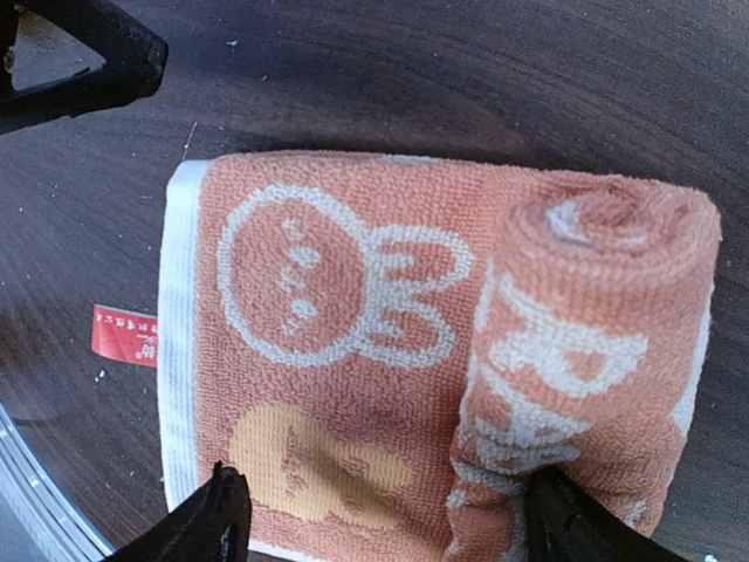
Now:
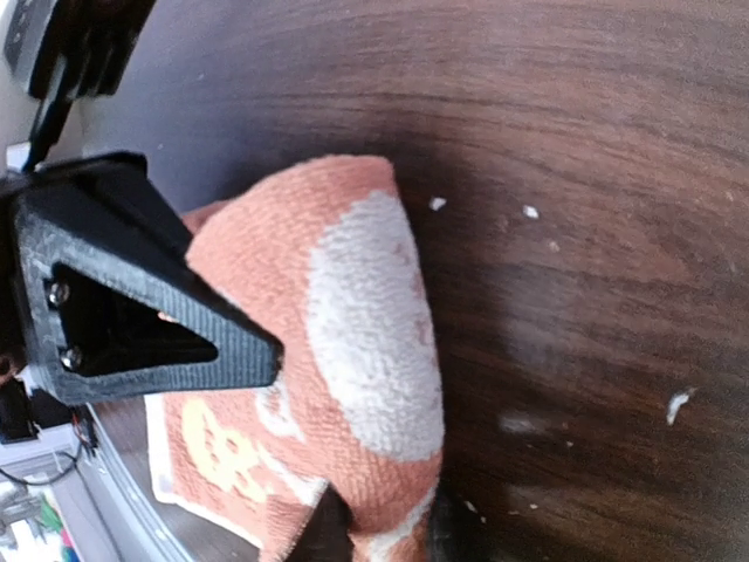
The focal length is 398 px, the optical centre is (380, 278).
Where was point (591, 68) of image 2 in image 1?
out of view
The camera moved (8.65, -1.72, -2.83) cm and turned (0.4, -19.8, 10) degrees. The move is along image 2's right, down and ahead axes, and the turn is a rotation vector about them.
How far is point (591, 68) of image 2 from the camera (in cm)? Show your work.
Match in image 1: out of view, so can't triangulate
Depth by eye: about 6.3 cm
